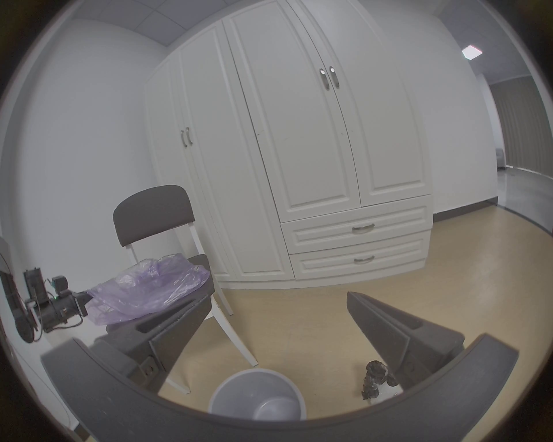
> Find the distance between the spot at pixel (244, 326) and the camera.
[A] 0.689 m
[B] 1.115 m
[A]
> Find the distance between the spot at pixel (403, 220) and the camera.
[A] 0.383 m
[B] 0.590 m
[B]
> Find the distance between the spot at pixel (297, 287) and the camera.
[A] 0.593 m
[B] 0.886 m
[B]
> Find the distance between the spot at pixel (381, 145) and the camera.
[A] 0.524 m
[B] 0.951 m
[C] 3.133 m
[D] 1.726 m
[A]
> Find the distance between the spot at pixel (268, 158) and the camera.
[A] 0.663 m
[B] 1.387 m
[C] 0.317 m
[A]
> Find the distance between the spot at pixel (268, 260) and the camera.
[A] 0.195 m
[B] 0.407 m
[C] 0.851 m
[C]
